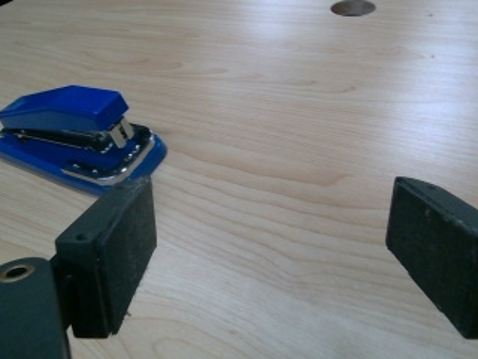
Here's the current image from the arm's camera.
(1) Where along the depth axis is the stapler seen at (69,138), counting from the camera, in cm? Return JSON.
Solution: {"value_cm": 21.4}
